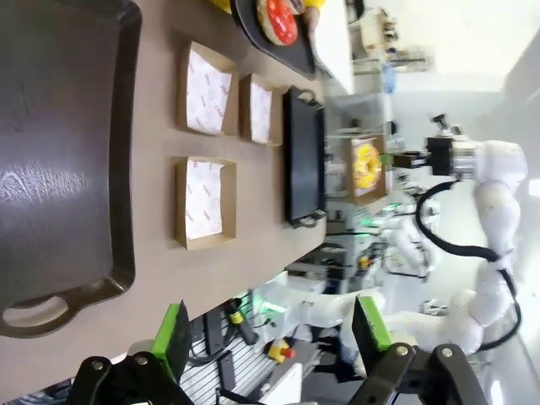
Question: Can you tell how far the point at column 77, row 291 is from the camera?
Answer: 305 millimetres.

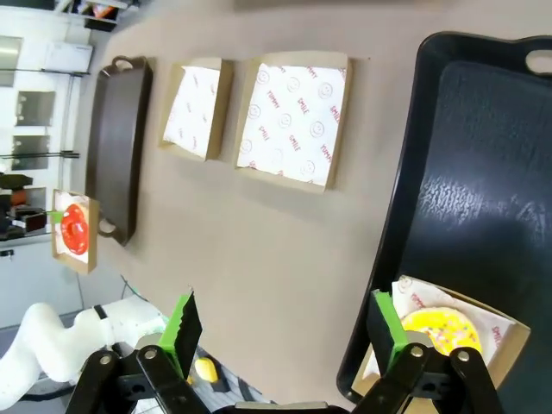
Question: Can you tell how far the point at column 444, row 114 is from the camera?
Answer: 248 millimetres.

